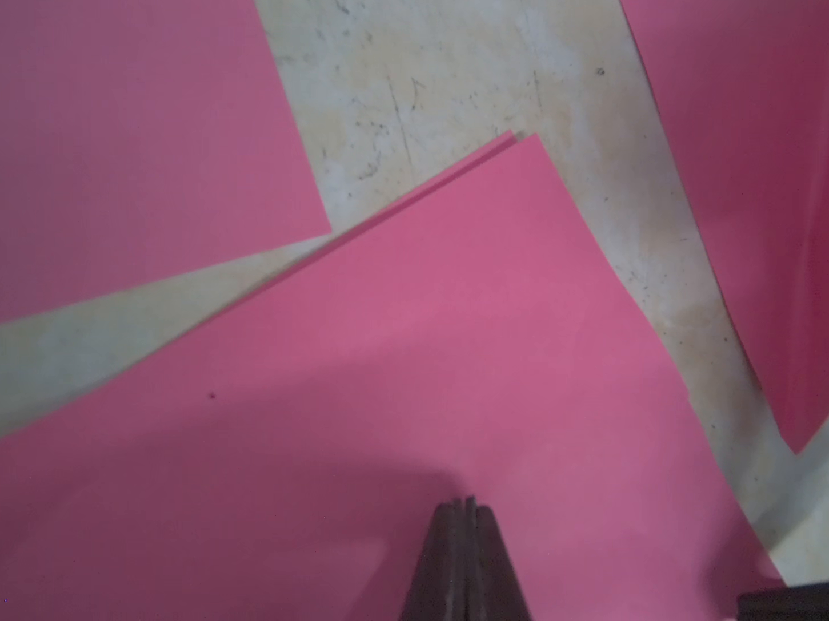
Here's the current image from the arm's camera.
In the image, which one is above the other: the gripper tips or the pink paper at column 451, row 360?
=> the pink paper at column 451, row 360
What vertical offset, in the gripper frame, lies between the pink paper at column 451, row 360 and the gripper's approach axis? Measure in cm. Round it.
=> up by 3
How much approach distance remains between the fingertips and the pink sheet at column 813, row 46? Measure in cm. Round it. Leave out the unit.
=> 13
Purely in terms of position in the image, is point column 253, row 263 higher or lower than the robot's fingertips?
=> higher
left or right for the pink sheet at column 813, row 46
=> right
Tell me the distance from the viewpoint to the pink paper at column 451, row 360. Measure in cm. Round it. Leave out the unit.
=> 9
